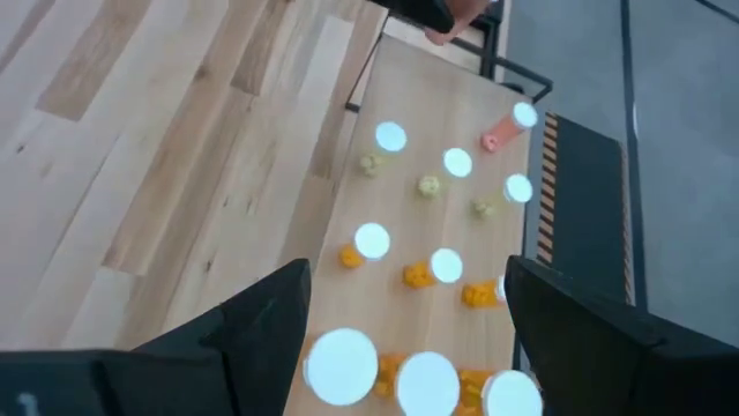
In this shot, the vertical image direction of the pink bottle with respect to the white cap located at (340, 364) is up.
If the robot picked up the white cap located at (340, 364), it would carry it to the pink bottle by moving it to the right in the frame.
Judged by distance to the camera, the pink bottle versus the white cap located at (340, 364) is farther.
